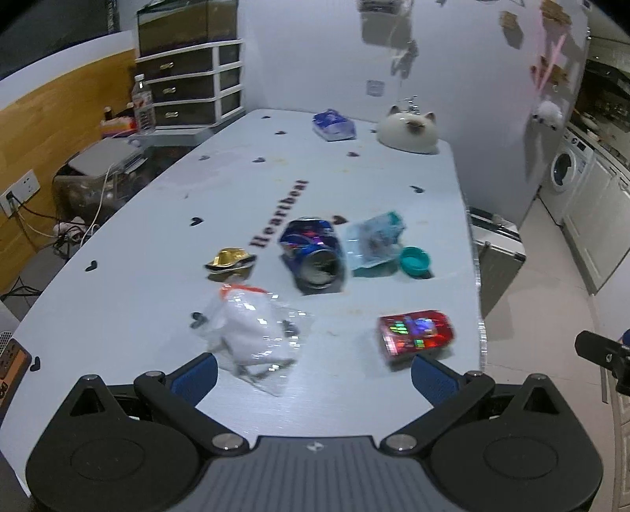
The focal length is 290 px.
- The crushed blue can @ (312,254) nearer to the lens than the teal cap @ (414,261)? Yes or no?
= Yes.
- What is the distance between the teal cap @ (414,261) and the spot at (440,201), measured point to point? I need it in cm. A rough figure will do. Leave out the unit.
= 23
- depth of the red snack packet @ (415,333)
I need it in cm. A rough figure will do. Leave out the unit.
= 33
